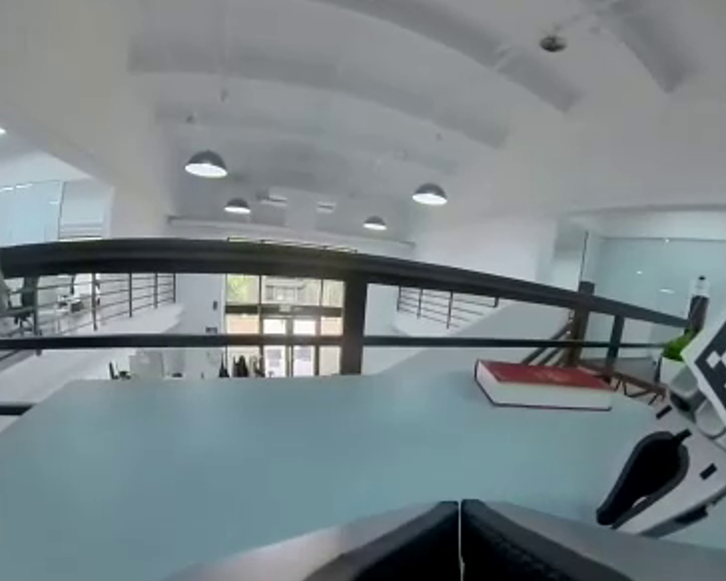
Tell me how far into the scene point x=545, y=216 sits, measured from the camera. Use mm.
4186 mm.
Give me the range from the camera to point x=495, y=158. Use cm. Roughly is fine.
501 cm.
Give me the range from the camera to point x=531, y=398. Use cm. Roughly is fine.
48 cm.
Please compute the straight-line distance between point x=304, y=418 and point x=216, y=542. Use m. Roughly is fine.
0.25 m.
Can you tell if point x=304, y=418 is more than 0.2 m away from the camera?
Yes.
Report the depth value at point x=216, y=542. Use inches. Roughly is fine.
8 in.
